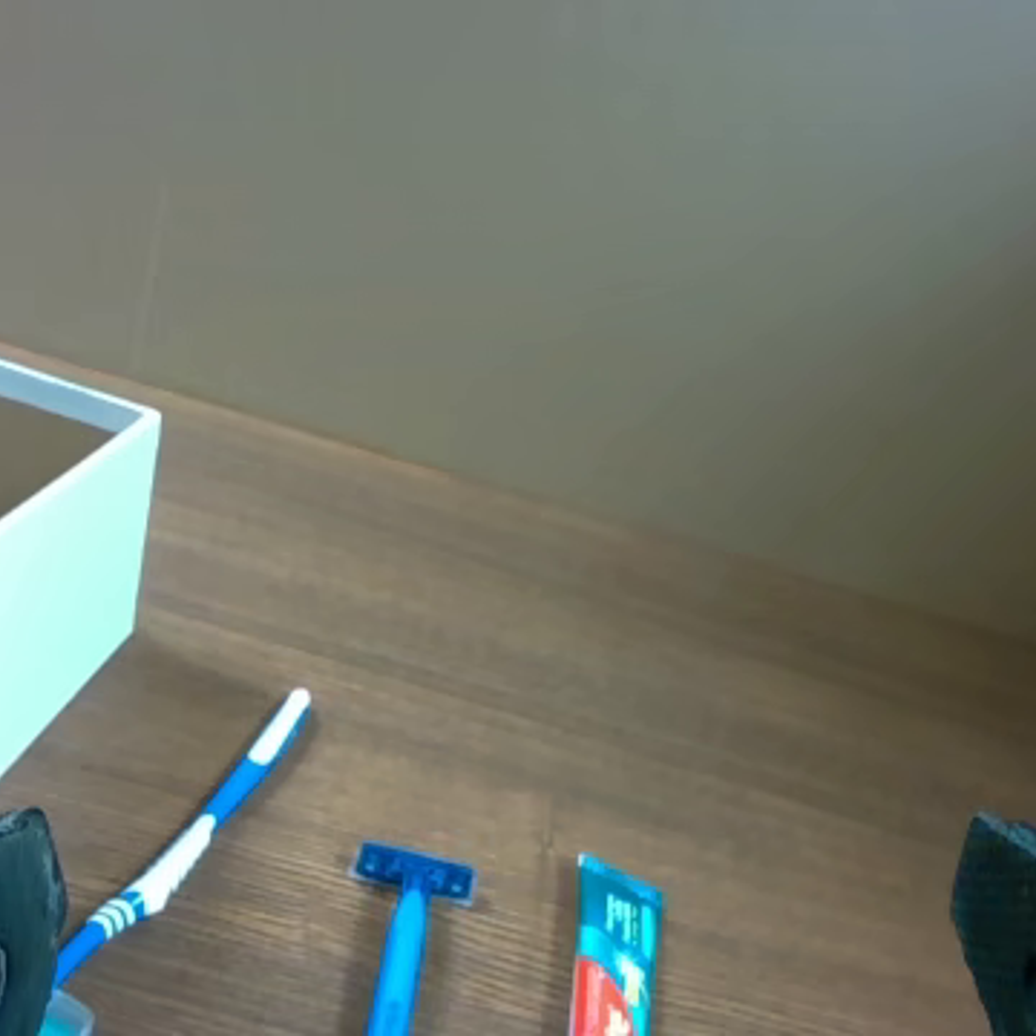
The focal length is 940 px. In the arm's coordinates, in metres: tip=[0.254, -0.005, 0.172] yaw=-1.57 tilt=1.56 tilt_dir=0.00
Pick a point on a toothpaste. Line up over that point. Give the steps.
Toothpaste: pixel (620, 905)
Going straight down, the gripper lands: below the picture
Gap right in the picture ≈ 0.086 m
Gap up in the picture ≈ 0.166 m
Picture right, in the arm's axes = (cos(yaw), sin(yaw)) = (cos(-1.57), sin(-1.57)) = (0.001, -1.000)
Picture up, in the arm's axes = (-sin(yaw), cos(yaw)) = (1.000, 0.001)
Move = gap right · picture right + gap up · picture up = 0.086 · (0.001, -1.000) + 0.166 · (1.000, 0.001) = (0.166, -0.086) m
Target = tip + move = (0.254, -0.005) + (0.166, -0.086) = (0.420, -0.091) m
Distance to move = √(0.166² + (-0.086)²) = 0.187 m
Lined up before moving (within 0.02 m)? 0.187 ≥ 0.02, so no
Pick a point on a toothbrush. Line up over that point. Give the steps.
Toothbrush: pixel (148, 893)
Going straight down, the gripper lands: below the picture
Gap right in the picture ≈ -0.065 m
Gap up in the picture ≈ 0.128 m
Picture right, in the arm's axes = (cos(yaw), sin(yaw)) = (cos(-1.57), sin(-1.57)) = (0.001, -1.000)
Picture up, in the arm's axes = (-sin(yaw), cos(yaw)) = (1.000, 0.001)
Move = gap right · picture right + gap up · picture up = -0.065 · (0.001, -1.000) + 0.128 · (1.000, 0.001) = (0.128, 0.065) m
Target = tip + move = (0.254, -0.005) + (0.128, 0.065) = (0.382, 0.060) m
Distance to move = √(0.128² + 0.065²) = 0.144 m
Lined up before moving (within 0.02 m)? 0.144 ≥ 0.02, so no
